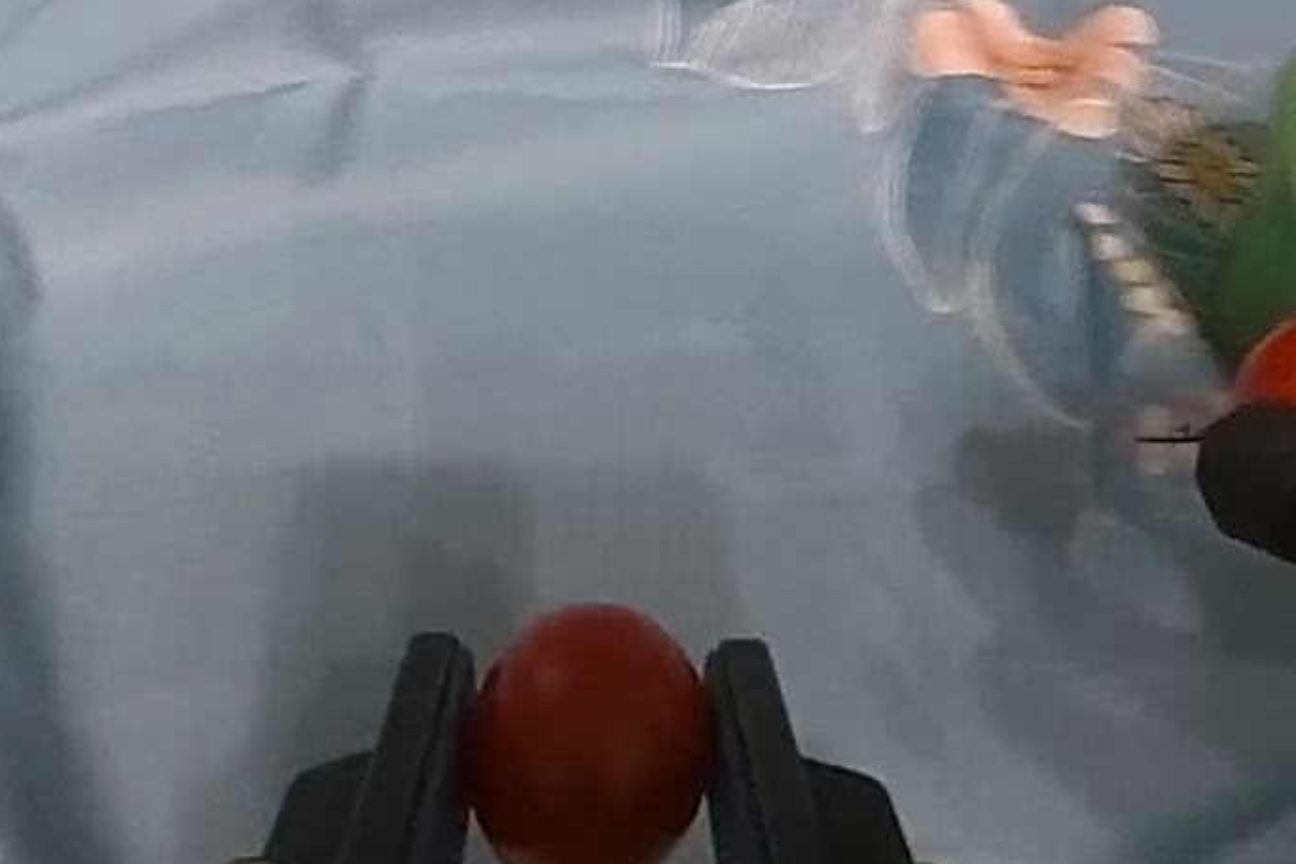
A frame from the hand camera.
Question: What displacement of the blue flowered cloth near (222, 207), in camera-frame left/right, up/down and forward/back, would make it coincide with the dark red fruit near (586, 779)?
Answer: Right: 3.6 in / down: 3.1 in / back: 6.8 in.

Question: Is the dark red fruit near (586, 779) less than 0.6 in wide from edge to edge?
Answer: No.

